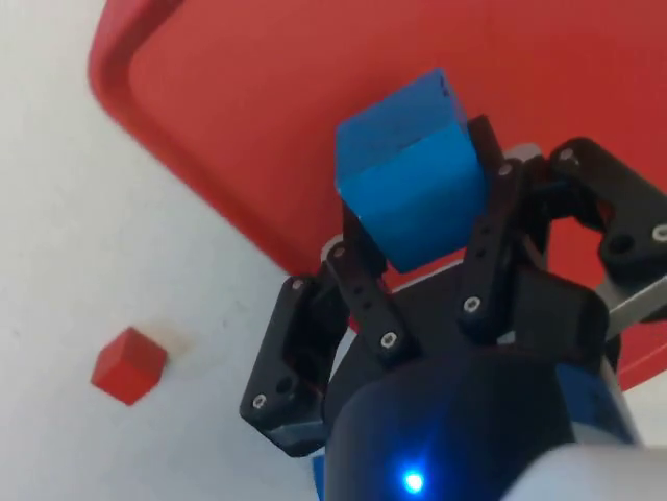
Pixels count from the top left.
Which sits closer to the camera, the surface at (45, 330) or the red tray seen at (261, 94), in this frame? The red tray seen at (261, 94)
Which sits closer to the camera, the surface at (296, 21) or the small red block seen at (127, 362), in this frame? The surface at (296, 21)
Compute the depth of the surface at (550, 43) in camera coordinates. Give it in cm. About 31.2 cm
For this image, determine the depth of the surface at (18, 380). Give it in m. About 0.407 m
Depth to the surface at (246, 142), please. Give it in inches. About 12.9 in
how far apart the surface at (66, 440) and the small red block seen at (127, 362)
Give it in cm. About 11.6 cm
